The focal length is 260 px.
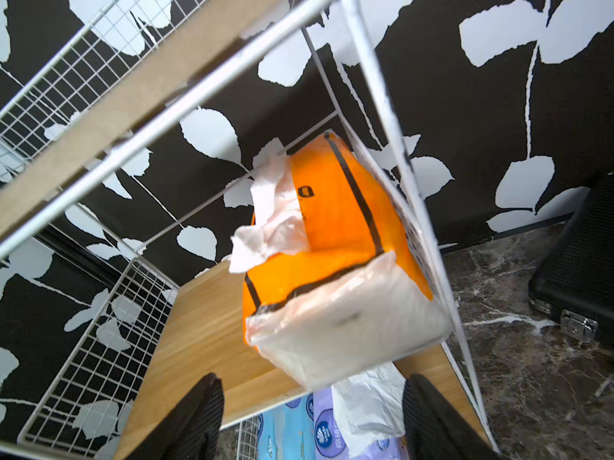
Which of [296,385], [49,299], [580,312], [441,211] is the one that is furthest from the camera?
[49,299]

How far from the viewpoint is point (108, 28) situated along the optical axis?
329 mm

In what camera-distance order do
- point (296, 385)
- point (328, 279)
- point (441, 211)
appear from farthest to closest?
point (441, 211) > point (296, 385) > point (328, 279)

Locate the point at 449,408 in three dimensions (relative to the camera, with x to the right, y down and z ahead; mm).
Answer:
(42, 49, 74)

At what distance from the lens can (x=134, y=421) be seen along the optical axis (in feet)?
0.763

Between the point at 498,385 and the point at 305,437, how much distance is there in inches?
9.73

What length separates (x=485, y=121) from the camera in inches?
13.68

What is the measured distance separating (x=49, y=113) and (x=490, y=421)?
2.415 ft

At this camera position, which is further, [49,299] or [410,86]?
[49,299]

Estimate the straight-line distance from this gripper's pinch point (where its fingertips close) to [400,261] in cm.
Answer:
5.7

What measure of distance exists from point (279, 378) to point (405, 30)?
0.357m

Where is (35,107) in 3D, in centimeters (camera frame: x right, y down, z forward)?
(-42.2, -17.9, 40.9)

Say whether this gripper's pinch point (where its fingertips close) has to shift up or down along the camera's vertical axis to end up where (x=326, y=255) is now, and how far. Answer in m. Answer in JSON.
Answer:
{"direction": "up", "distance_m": 0.042}

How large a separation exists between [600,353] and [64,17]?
0.734 m

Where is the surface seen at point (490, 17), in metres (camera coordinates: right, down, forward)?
(0.199, -0.214, 0.282)

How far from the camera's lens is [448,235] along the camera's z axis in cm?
47.7

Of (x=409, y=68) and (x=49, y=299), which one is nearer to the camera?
(x=409, y=68)

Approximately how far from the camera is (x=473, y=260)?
0.427 meters

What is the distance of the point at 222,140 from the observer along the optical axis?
1.354 feet

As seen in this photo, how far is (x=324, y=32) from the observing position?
1.011 ft

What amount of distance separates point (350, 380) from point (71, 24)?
1.765 ft

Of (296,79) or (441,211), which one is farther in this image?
(441,211)

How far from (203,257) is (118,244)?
20.3 centimetres

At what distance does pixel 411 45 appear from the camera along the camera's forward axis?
0.307 meters

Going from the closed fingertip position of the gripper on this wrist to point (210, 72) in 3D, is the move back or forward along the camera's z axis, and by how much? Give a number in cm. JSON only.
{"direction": "back", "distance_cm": 2.7}

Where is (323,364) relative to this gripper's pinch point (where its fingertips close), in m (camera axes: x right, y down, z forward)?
(0.008, 0.015, 0.044)

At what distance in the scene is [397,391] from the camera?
0.974ft
